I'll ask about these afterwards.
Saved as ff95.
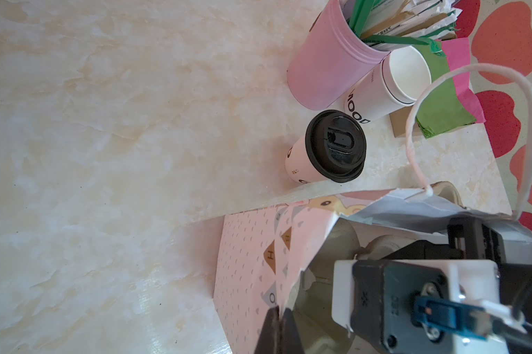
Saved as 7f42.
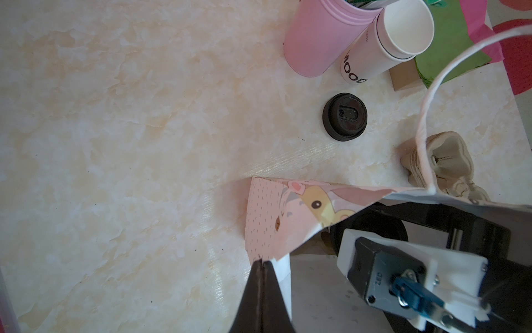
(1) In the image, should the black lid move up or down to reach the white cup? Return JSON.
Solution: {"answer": "up"}
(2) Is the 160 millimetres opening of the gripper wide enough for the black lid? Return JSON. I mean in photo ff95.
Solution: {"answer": true}
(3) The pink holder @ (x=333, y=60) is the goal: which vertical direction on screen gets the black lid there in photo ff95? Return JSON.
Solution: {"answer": "up"}
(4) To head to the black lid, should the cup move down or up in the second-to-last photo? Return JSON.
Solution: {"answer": "down"}
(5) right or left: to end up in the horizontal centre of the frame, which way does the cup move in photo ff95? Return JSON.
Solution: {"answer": "left"}
